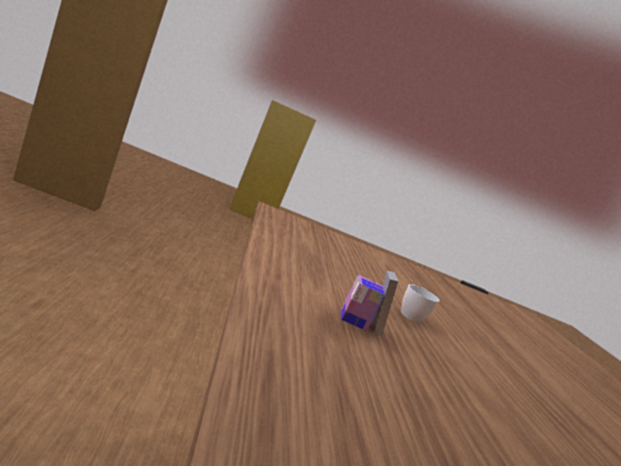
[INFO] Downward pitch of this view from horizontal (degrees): 13
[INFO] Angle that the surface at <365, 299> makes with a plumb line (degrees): 0
